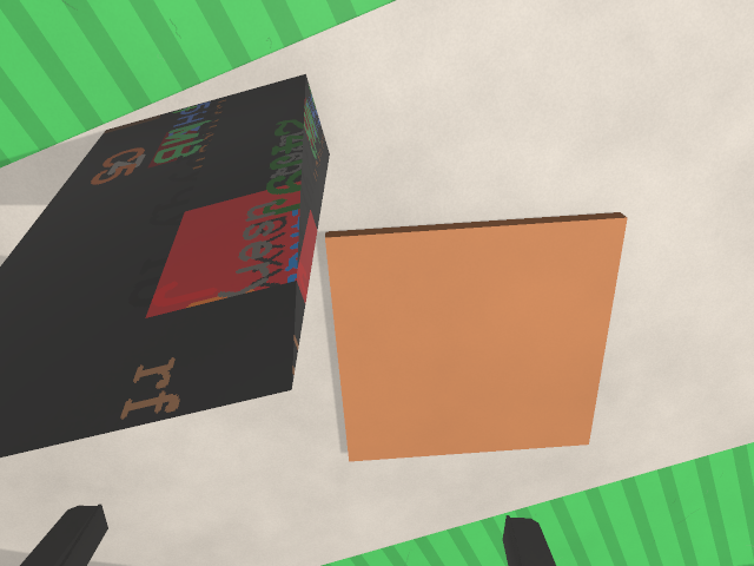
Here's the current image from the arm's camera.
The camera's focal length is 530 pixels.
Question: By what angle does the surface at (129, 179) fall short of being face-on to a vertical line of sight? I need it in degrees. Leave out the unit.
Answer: 78

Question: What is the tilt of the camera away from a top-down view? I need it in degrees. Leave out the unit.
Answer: 27

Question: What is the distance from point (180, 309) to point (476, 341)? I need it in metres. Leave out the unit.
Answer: 0.138

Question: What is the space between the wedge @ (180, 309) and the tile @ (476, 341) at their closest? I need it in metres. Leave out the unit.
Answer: 0.026

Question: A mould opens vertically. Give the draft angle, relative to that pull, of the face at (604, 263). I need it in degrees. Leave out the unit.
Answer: 90

